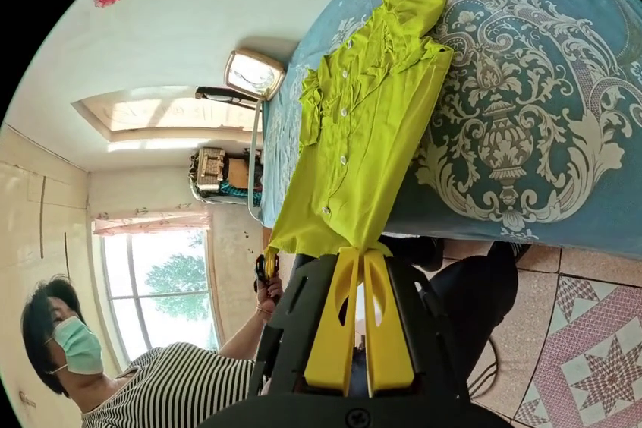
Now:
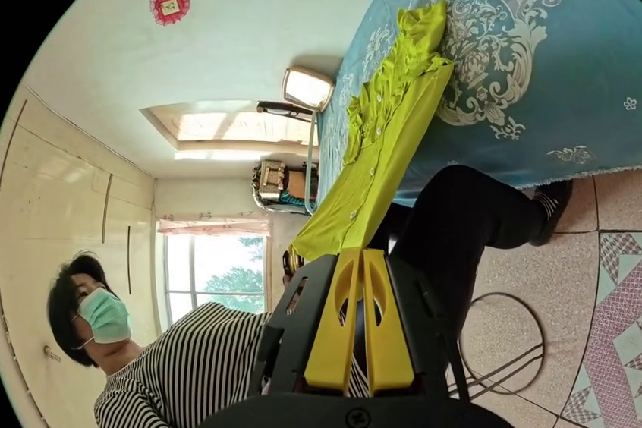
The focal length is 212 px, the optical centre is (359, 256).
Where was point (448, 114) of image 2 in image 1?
[452, 197]
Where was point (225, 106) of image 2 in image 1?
[160, 92]
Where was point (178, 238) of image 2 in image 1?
[115, 239]
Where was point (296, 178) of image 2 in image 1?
[237, 166]
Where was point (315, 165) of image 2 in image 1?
[258, 153]
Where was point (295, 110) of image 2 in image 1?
[238, 96]
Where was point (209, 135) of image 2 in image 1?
[143, 123]
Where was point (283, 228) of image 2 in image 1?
[224, 220]
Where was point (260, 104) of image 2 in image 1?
[199, 89]
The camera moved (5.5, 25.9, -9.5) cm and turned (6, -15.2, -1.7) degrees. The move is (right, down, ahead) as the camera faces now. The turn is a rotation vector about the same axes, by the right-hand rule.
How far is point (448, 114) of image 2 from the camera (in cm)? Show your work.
Match in image 1: (452, 197)
Lens distortion: too large to triangulate
Depth by eye ≈ 40.2 cm
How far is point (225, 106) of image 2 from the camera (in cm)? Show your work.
Match in image 1: (160, 92)
Lens distortion: too large to triangulate
Depth by eye ≈ 190.5 cm
